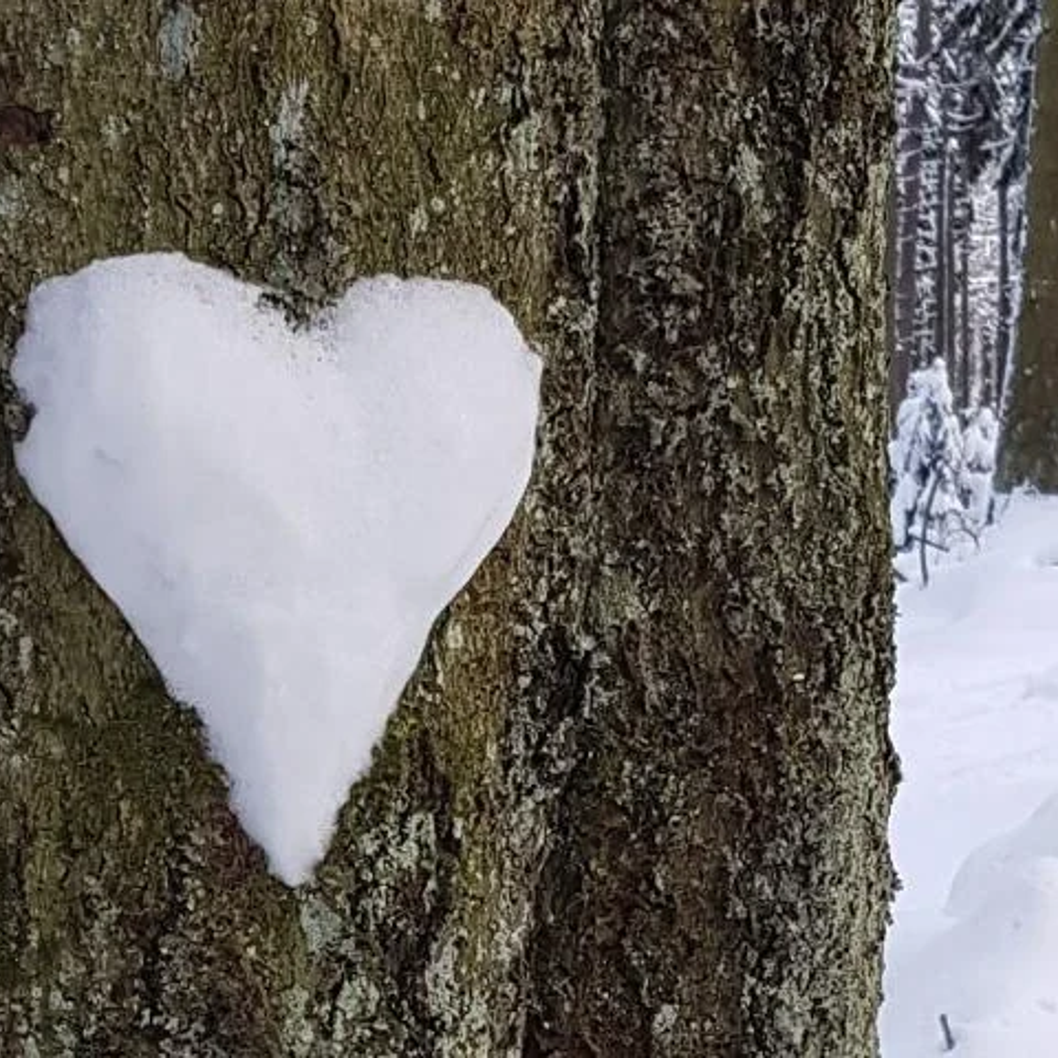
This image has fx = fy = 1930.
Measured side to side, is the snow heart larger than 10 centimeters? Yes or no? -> Yes
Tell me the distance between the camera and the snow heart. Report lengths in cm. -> Somewhere near 67.7 centimeters.
